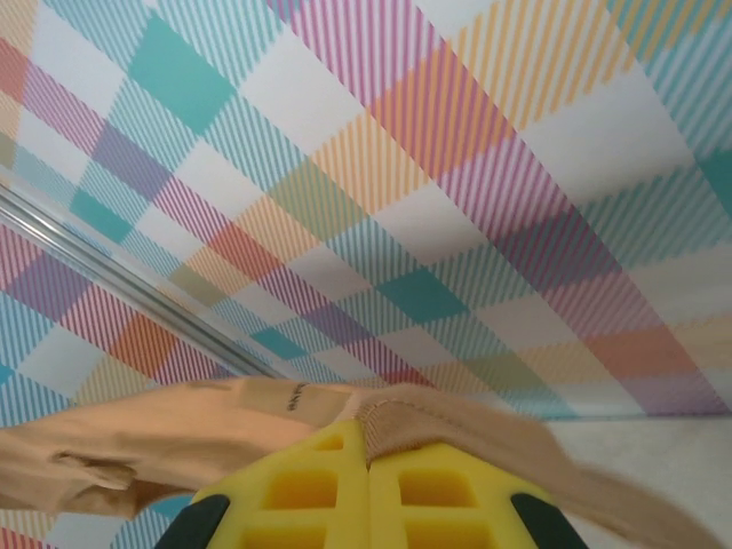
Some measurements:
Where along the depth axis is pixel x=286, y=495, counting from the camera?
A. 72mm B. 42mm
A
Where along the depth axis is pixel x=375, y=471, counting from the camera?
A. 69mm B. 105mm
A
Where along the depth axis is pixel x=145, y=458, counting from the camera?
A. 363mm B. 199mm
B
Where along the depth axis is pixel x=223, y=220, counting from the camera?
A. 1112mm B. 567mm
B
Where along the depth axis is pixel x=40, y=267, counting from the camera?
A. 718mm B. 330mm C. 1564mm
A
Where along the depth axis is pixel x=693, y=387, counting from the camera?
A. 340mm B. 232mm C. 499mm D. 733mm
C
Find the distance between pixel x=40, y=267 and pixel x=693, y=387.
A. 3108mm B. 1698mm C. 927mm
C
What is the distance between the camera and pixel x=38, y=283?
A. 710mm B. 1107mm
A
